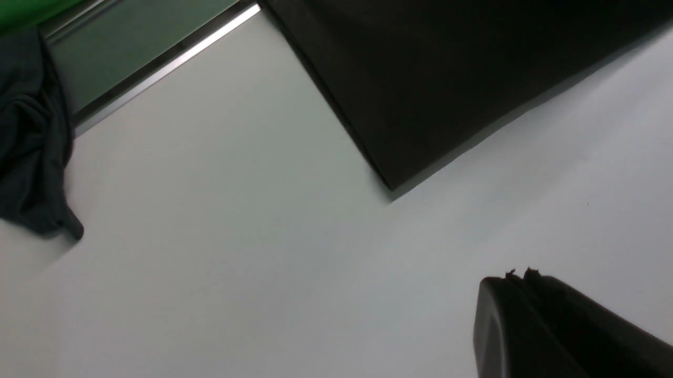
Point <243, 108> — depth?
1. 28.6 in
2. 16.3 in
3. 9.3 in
2.
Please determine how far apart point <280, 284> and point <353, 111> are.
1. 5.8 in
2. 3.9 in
1.
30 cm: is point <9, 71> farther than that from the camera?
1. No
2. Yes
2.
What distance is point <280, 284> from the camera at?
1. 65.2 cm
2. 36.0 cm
2.
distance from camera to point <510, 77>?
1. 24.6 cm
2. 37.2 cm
2.
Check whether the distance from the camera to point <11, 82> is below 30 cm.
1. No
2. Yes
1.
